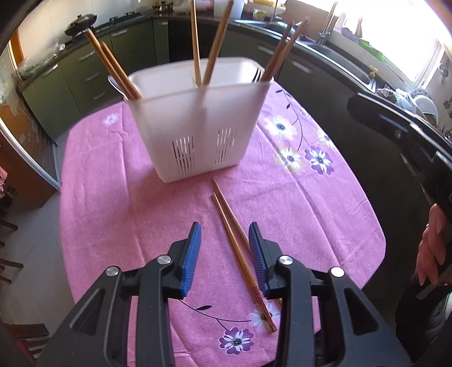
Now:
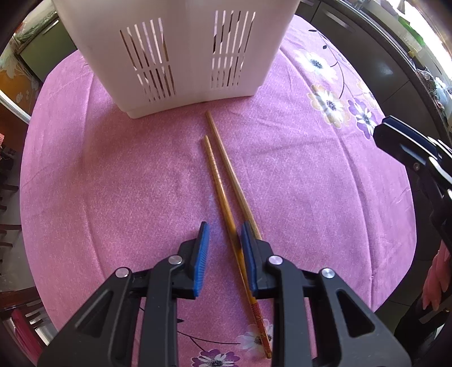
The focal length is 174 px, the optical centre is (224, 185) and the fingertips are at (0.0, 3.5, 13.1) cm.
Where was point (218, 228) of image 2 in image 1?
[227, 243]
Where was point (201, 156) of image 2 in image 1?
[213, 205]
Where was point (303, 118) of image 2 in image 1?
[271, 173]
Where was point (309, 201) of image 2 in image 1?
[278, 223]
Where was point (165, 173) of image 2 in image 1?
[193, 216]
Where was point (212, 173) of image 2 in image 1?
[220, 213]
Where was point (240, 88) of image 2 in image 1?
[231, 161]
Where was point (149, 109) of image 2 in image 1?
[177, 177]
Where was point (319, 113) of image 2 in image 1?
[281, 166]
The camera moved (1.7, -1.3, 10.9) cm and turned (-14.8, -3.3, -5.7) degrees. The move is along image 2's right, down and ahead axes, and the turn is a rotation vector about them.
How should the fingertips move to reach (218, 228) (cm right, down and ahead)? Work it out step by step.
In image 1: (227, 243)
Lens distortion: too large to triangulate
Depth ≈ 13.1 cm
Right of the camera = (x − centre x) × depth / focal length = (218 − 224) × 13.1 / 174 = -0.5 cm
Down from the camera = (y − centre y) × depth / focal length = (228 − 185) × 13.1 / 174 = 3.2 cm
From the fingertips = (right, down, depth) − fingertips = (-0.5, 3.2, 13.1) − (0.0, 3.5, 13.1) = (-0.5, -0.3, 0.0) cm
Between the fingers? yes
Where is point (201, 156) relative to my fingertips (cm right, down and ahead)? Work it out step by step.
In image 1: (213, 205)
Lens distortion: small
Corrected for the turn = (213, 205) rotated by (14.8, 3.3, 5.7) degrees = (223, 159)
Parallax in x = 223 − 201 = 22 px
Pixels from centre = 223 − 224 = -1 px
Depth = (focal length × move right − pixels from centre × move ahead) / parallax = (174 × 1.7 − (-1) × 10.9) / 22 = (295.8 − (-10.9)) / 22 = 306.7 / 22 = 13.9 cm
Right of the camera = (x − centre x) × depth / focal length = (201 − 224) × 13.9 / 174 = -1.8 cm
Down from the camera = (y − centre y) × depth / focal length = (156 − 185) × 13.9 / 174 = -2.3 cm
From the fingertips = (right, down, depth) − fingertips = (-1.8, -2.3, 13.9) − (0.0, 3.5, 13.1) = (-1.8, -5.8, 0.8) cm
Between the fingers? no
